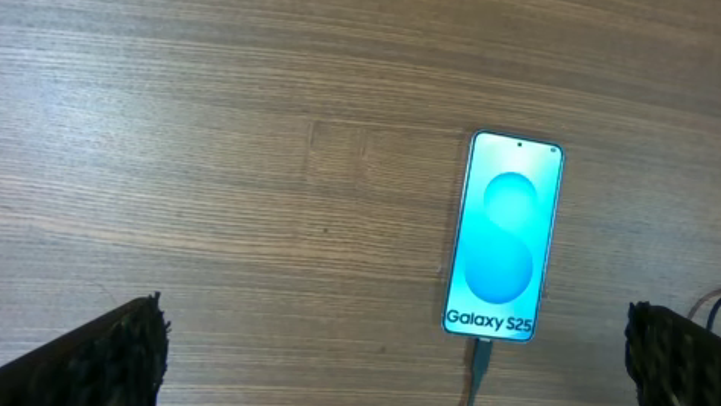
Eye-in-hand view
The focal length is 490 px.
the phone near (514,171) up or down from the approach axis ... Down.
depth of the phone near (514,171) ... 35.6cm.
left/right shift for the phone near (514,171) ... Right by 7.9cm.
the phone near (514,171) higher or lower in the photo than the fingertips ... Higher.
